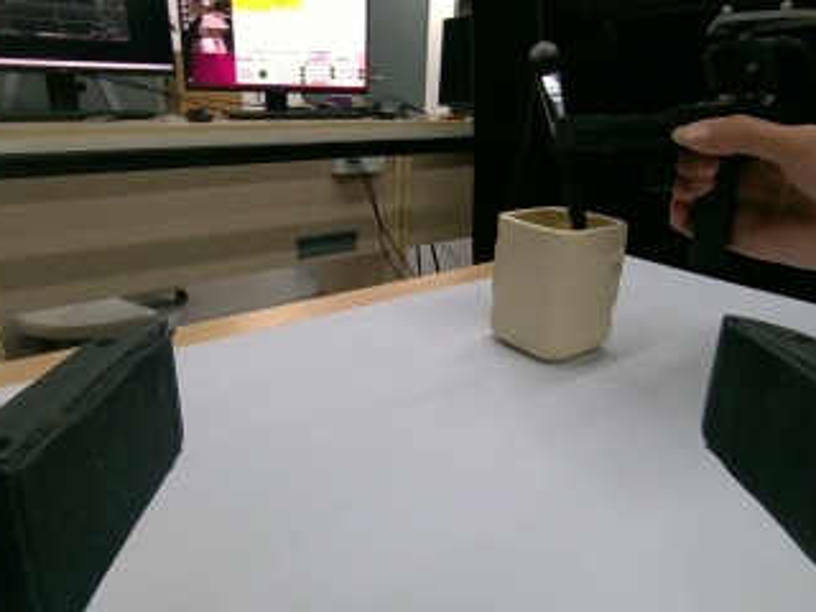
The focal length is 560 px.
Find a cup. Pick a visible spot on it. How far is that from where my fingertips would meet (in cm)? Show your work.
Where the fingertips would meet: pixel (430, 342), depth ≈ 11.4 cm
Cup: pixel (557, 274), depth ≈ 41.2 cm
Ahead = object depth − fingertip depth = 41.2 − 11.4 = 29.8 cm
Right of the fingertips ≈ 12.0 cm
Down from the fingertips ≈ -3.1 cm
Total distance = √(ahead² + right² + down²) = √(29.8² + 12.0² + (-3.1)²) = 32.3 cm
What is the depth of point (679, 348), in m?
0.475
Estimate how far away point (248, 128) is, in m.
1.419
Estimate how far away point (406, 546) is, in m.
0.259
